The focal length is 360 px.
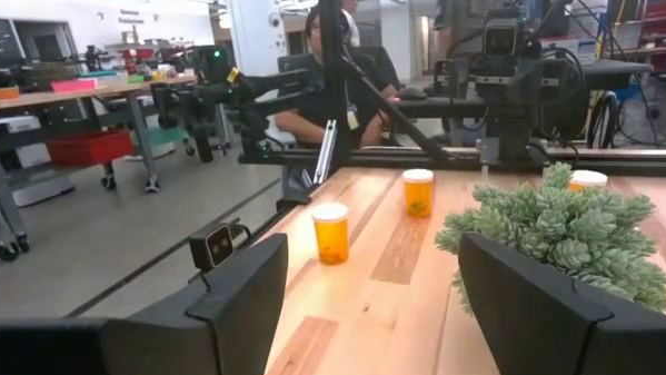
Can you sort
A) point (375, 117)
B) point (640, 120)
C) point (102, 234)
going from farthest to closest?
point (640, 120) → point (102, 234) → point (375, 117)

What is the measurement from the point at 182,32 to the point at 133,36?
608 mm

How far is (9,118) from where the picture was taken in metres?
3.094

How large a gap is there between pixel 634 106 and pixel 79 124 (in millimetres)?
5194

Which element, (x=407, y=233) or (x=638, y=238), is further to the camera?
(x=407, y=233)

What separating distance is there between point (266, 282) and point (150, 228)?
289.7 cm

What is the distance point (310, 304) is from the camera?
388 millimetres

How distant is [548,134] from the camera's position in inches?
27.57

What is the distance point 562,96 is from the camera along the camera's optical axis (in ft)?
1.646

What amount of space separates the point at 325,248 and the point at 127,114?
12.004ft

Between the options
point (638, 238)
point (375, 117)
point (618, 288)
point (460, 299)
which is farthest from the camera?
point (375, 117)

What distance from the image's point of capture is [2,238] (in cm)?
235.1

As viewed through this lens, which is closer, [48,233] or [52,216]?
[48,233]

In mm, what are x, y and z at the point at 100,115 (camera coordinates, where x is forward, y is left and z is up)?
(3311, 2129, 662)

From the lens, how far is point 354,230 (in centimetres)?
53.4

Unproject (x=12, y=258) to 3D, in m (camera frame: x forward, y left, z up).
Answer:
(2.394, 2.110, -0.470)

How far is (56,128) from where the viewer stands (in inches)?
121.70

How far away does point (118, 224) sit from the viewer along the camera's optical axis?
9.160ft

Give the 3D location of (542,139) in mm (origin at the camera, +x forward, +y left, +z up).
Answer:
(691, -408, 93)

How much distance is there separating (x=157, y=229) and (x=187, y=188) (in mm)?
885

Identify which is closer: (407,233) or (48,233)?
(407,233)

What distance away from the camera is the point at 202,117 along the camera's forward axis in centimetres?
76.1

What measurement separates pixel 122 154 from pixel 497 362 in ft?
12.332
